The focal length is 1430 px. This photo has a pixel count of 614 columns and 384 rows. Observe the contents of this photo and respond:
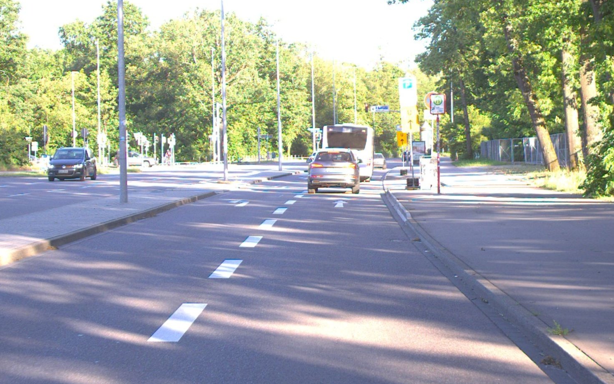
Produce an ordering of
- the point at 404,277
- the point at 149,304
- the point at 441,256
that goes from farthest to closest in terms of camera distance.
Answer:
the point at 441,256, the point at 404,277, the point at 149,304

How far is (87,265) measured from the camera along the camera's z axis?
61.1 ft

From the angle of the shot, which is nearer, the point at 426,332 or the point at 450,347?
the point at 450,347

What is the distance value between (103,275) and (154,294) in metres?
2.39

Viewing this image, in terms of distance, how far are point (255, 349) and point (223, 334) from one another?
978 mm

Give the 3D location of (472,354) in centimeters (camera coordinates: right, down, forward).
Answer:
(126, 122, 1085)

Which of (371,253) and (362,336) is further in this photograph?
(371,253)

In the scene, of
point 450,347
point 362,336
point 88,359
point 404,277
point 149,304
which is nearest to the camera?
point 88,359

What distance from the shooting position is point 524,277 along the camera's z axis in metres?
15.9

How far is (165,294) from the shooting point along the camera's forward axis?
1508 centimetres

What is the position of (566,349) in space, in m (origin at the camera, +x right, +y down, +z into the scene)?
(1.95, 1.17, 10.78)

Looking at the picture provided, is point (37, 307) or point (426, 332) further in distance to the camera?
point (37, 307)

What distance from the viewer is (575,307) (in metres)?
12.8

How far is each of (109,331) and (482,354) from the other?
126 inches

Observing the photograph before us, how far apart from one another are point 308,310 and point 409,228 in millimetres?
13969

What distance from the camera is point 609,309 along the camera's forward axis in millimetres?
12588

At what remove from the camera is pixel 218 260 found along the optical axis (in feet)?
64.3

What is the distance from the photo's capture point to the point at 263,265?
18.9 meters

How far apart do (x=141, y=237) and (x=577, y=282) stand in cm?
1076

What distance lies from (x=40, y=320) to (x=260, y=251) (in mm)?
8892

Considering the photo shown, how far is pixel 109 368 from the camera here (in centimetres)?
1003

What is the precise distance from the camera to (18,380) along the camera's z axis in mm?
9450

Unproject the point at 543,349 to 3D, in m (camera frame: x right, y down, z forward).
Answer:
(1.86, 1.23, 11.25)
